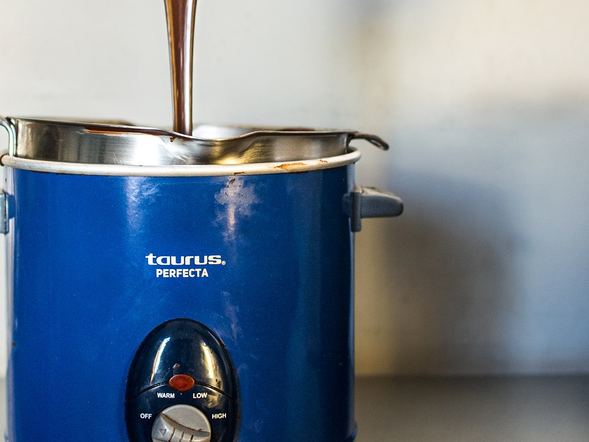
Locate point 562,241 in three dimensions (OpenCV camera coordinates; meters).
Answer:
(0.38, 0.03, 1.36)

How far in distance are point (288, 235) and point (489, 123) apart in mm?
634

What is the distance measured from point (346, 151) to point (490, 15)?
1.81 ft

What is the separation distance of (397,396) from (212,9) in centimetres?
57

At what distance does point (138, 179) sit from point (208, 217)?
64 mm

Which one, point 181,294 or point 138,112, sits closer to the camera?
point 181,294

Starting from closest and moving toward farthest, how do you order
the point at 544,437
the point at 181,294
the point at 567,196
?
the point at 181,294 < the point at 544,437 < the point at 567,196

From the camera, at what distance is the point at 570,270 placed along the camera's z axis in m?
1.36

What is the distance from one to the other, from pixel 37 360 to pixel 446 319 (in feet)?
2.37

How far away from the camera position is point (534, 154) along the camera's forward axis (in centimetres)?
134

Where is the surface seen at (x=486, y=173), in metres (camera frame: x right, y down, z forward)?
(0.27, -0.07, 1.33)

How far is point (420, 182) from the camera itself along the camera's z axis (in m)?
1.31

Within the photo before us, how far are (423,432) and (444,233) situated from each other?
31 centimetres

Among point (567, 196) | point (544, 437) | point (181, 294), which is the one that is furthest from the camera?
point (567, 196)

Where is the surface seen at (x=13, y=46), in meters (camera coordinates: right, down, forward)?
(-0.38, -0.24, 1.18)

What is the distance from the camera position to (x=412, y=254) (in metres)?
1.32

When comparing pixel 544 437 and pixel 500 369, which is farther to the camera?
pixel 500 369

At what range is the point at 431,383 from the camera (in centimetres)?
132

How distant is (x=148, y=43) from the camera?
121cm

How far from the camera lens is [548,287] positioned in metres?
1.36

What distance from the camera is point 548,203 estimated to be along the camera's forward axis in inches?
53.1

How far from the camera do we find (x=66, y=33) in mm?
1193

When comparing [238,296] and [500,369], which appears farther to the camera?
[500,369]
